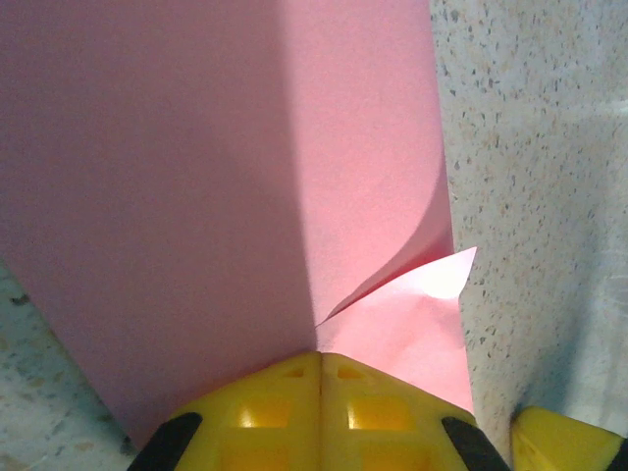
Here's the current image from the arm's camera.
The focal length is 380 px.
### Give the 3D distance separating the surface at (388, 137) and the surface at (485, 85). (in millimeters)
about 53 mm

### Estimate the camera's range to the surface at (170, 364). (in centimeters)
about 7.1 cm

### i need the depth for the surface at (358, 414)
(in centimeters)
about 7.2 cm

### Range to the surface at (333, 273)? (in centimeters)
about 9.4 cm

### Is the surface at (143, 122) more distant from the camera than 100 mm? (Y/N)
N

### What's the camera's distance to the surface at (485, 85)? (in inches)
about 5.0 in

